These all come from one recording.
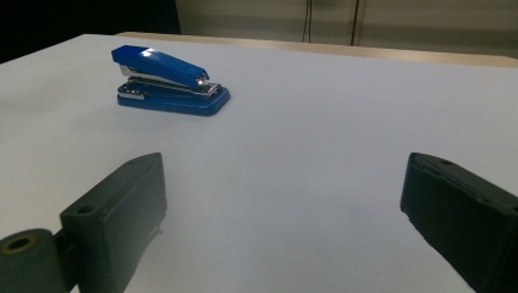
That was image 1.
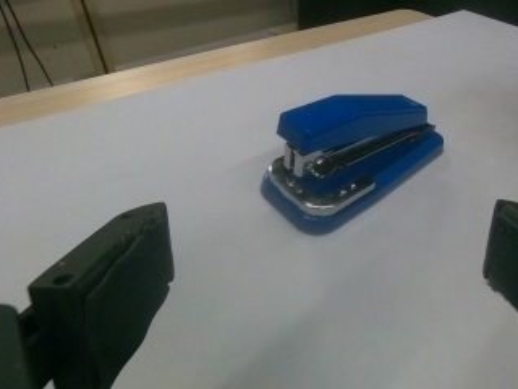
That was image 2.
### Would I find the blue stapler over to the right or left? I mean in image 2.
Right

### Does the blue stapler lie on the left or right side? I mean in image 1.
Left

